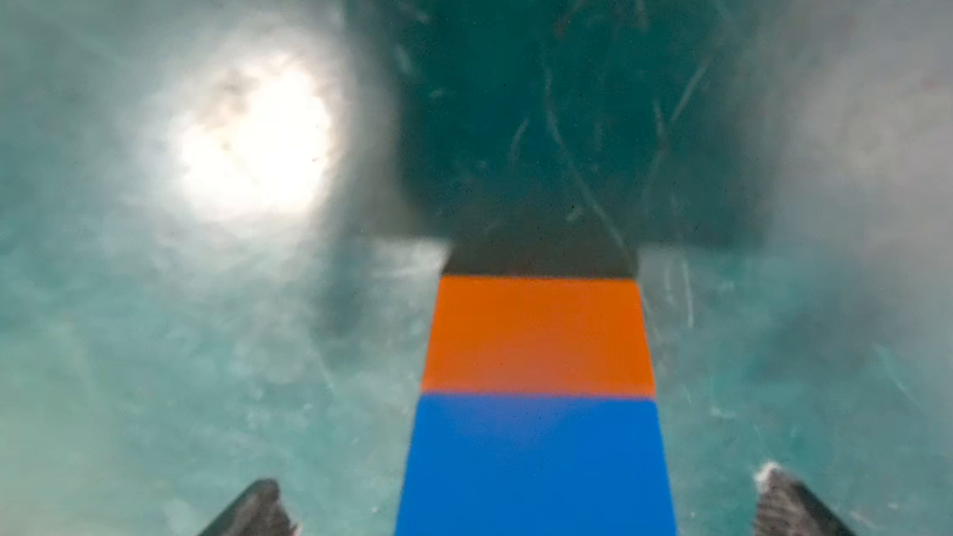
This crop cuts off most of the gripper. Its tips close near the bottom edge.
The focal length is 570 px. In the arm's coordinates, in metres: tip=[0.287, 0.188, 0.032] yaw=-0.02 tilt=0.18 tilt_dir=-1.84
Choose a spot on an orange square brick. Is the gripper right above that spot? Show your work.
Orange square brick: pixel (550, 338)
Spot straight below the gripper: (508, 397)
Error right in the picture ≈ 0.005 m
Error up in the picture ≈ 0.035 m
Picture right, in the arm's axes = (cos(yaw), sin(yaw)) = (cos(-0.02), sin(-0.02)) = (1.000, -0.020)
Picture up, in the arm's axes = (-sin(yaw), cos(yaw)) = (0.020, 1.000)
Move = error right × picture right + error up × picture up = 0.005 × (1.000, -0.020) + 0.035 × (0.020, 1.000) = (0.006, 0.035) m
New position = tip + move = (0.287, 0.188) + (0.006, 0.035) = (0.293, 0.223) m
Length of the move = √(0.006² + 0.035²) = 0.036 m
Lined up (within 0.02 m)? 0.036 ≥ 0.02, so no
